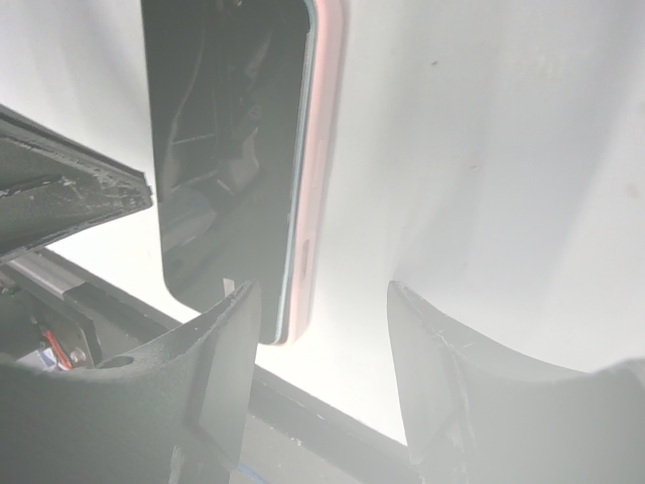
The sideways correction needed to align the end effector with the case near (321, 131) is 0.1 cm to the left.
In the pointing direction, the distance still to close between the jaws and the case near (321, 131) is 3.7 cm.
